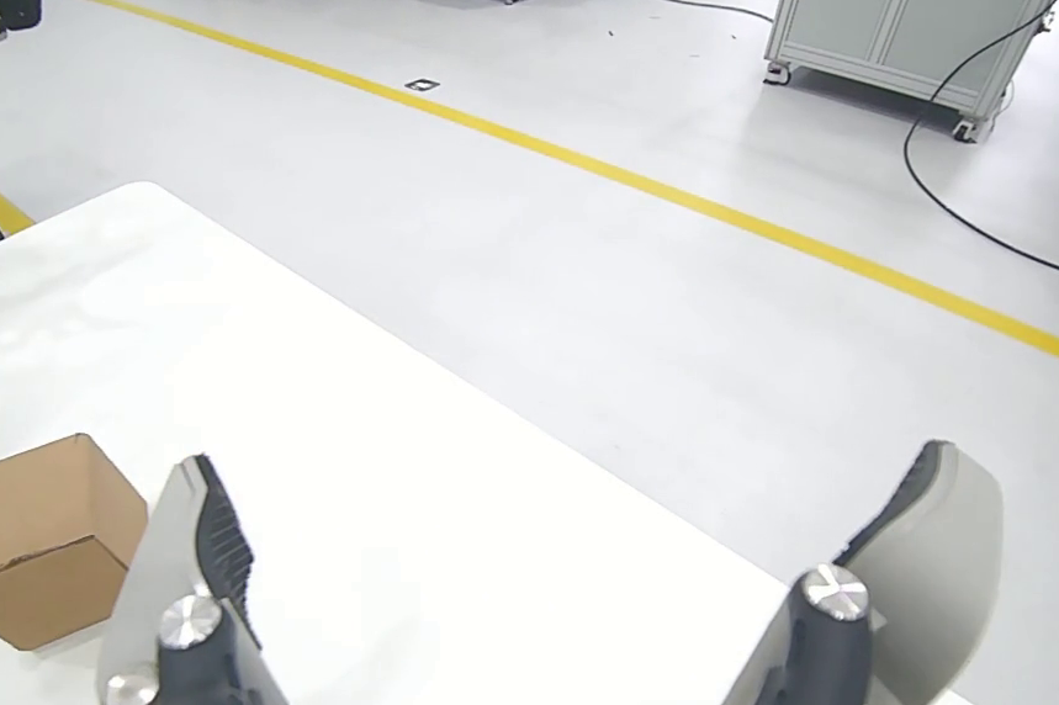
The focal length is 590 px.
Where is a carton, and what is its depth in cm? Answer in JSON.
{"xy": [33, 557], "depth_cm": 30.0}
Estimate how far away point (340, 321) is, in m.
0.539
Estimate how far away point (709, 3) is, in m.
3.415
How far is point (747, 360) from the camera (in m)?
1.438
